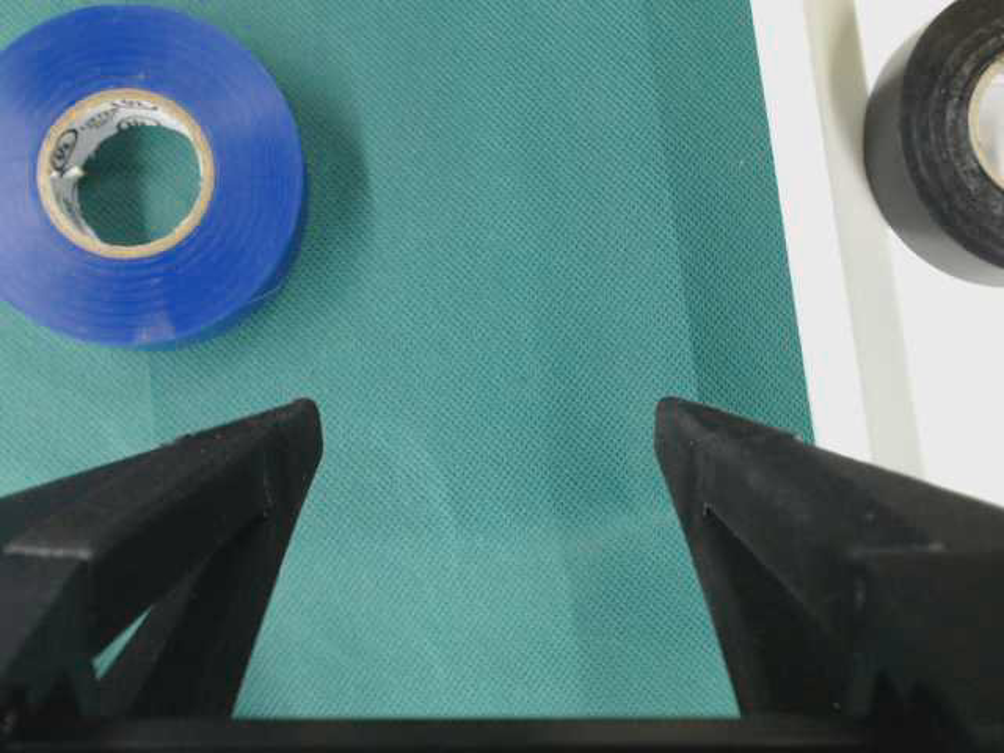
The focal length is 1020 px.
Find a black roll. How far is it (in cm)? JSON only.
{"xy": [938, 196], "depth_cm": 23.3}
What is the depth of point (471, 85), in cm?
24.8
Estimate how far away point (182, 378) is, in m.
0.239
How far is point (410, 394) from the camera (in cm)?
24.4
